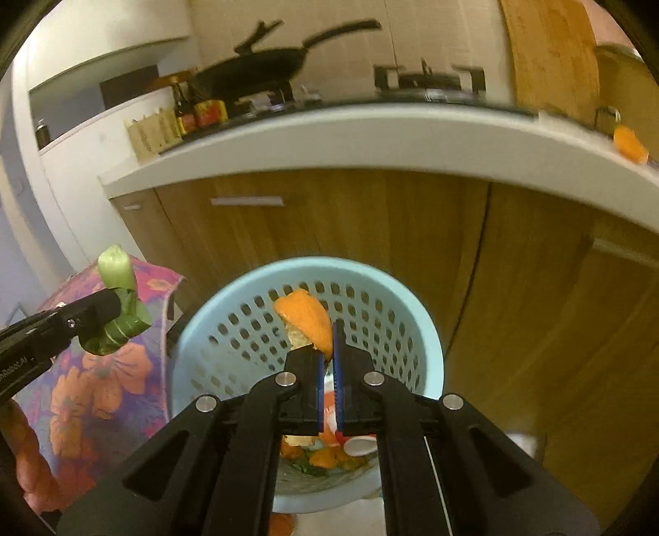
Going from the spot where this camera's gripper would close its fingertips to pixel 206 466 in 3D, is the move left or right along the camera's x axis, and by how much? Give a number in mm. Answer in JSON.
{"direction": "left", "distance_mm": 33}

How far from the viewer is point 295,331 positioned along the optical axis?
0.11 meters

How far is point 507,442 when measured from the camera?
44mm

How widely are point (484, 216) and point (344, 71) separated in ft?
2.34

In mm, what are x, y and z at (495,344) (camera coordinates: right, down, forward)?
(250, 114, 309)

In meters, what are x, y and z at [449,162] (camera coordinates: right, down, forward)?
(0.102, -0.089, 0.183)

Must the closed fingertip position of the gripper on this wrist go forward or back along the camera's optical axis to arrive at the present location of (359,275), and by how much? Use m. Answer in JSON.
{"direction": "forward", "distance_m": 0.151}

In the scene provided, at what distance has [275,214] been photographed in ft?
1.11

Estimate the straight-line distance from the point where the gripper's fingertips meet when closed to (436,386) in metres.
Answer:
0.10

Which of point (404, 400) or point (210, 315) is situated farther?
point (210, 315)

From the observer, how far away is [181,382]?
214mm

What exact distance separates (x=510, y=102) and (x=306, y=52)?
1.872 ft

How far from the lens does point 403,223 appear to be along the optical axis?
0.26 meters

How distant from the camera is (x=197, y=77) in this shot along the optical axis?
0.40 meters

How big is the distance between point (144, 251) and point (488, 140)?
0.98m

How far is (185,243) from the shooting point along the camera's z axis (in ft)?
1.73

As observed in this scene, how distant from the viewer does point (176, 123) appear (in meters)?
0.69

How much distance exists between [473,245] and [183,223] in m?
0.53

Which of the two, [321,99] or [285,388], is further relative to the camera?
[321,99]

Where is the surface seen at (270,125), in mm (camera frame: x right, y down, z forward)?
(-65, -159, 247)

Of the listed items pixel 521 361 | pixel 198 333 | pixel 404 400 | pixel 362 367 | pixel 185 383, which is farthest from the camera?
pixel 521 361

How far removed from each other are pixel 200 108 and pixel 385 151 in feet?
3.00

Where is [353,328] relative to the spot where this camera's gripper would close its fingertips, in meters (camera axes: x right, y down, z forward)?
(0.033, 0.048, 0.216)

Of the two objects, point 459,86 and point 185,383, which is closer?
point 185,383

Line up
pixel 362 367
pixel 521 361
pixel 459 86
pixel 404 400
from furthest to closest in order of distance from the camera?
pixel 459 86 → pixel 521 361 → pixel 362 367 → pixel 404 400

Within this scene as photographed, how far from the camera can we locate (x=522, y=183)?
16.0 cm

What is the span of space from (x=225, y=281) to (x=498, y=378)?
0.60 meters
